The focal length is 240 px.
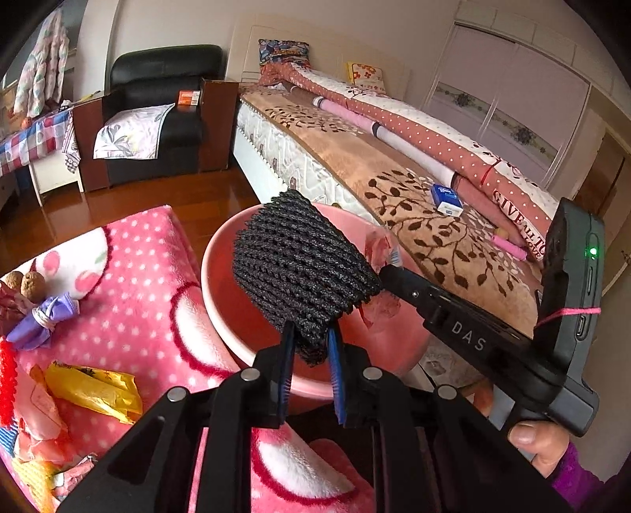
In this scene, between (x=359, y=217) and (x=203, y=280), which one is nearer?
(x=203, y=280)

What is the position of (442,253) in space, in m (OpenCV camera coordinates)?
(0.209, -0.023, 0.356)

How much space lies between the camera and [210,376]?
0.150 m

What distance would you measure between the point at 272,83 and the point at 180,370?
63.10 inches

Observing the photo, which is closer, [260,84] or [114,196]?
[114,196]

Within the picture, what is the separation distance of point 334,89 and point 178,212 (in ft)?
2.875

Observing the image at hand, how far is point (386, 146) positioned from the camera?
641 mm

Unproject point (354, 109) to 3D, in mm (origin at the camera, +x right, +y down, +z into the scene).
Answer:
(150, -577, 745)

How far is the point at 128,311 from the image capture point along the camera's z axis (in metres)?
0.166

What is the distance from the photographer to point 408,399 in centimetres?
6.6

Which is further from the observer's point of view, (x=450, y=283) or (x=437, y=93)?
(x=437, y=93)

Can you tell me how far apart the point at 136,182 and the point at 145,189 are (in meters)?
0.114

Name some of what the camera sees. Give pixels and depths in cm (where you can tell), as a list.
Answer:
- pink basin (221,292)
- pink dotted blanket (150,284): 18.6 cm
- black foam mesh sleeve (302,264)
- bed (394,170): 51.1 cm
- tissue pack (448,199): 40.9 cm
- purple wrapper (42,320)

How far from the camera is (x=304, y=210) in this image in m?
0.149

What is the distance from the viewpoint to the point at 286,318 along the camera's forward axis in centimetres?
12.8

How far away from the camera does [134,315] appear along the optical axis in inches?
6.52

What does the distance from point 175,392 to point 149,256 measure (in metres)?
0.192

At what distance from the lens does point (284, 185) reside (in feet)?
2.515
